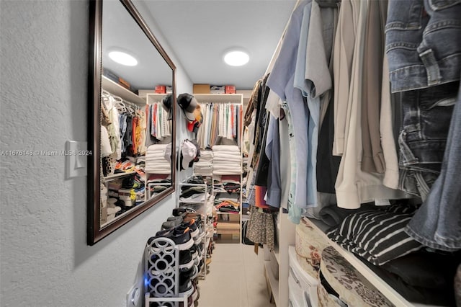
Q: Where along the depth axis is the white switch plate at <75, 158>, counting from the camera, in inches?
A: 24.5 in
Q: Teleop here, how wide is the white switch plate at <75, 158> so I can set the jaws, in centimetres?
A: 6.8 cm
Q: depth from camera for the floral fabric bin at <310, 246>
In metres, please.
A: 0.785 m
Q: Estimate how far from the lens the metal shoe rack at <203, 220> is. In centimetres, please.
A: 158.6 cm
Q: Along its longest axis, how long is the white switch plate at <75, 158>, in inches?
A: 4.4 in
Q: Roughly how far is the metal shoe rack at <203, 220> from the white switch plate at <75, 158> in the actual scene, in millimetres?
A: 1129 mm
